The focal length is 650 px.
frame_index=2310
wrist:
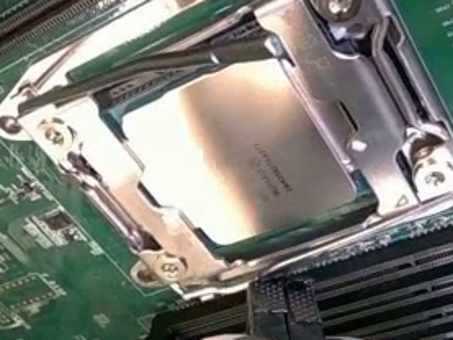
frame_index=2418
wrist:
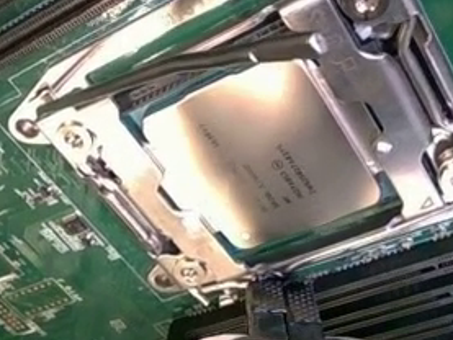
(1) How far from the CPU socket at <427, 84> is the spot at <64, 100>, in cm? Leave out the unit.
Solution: 7.5
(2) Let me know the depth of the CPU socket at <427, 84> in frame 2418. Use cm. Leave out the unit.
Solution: 12.3
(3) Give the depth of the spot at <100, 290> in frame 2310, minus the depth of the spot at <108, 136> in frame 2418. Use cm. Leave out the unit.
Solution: 4.7
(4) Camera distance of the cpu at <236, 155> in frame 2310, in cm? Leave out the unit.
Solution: 13.7
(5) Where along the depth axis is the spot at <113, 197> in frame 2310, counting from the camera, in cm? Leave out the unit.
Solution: 15.3
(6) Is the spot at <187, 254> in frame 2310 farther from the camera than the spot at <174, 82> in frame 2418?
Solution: Yes
